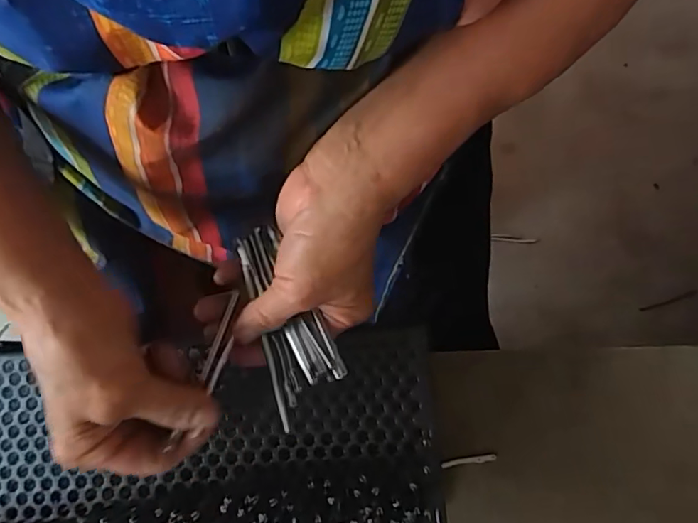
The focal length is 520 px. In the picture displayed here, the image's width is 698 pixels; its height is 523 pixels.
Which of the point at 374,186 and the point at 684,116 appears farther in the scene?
the point at 684,116

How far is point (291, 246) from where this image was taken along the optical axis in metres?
0.280

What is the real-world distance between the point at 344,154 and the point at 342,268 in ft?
0.199

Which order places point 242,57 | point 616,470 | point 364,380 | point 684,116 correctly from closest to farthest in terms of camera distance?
point 242,57
point 364,380
point 616,470
point 684,116

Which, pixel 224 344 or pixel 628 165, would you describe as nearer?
pixel 224 344

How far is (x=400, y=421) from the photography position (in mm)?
347

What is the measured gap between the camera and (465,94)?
10.76 inches

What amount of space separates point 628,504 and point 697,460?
0.065m

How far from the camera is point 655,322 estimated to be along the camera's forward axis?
3.042 ft

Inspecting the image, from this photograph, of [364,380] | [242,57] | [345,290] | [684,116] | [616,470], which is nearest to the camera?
[242,57]

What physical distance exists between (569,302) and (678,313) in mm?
193

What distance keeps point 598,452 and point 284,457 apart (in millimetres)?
260

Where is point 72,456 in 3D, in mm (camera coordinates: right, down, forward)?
(-145, 103, 274)

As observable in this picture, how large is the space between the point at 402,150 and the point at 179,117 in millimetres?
118

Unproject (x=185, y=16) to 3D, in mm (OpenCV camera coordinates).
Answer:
(-53, -80, 171)

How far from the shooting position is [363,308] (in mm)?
307

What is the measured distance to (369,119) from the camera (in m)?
0.279

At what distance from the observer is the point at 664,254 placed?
0.962m

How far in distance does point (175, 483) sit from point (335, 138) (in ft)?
0.821

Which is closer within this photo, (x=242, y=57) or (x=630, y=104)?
(x=242, y=57)

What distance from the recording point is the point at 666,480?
417mm

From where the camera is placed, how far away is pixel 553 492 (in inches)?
16.56

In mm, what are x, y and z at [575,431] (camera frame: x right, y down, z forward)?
(186, 140, 429)
